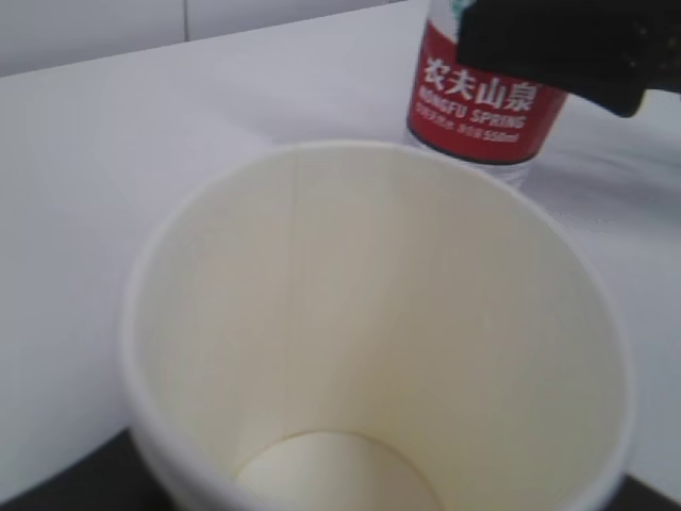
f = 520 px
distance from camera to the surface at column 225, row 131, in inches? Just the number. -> 11.7
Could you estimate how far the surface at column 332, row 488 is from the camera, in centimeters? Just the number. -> 13.5
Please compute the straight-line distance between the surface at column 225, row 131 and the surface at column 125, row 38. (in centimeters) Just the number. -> 14.8
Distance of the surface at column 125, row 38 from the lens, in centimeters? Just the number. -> 38.0
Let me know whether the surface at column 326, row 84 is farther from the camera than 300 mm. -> yep
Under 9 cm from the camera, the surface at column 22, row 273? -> nope
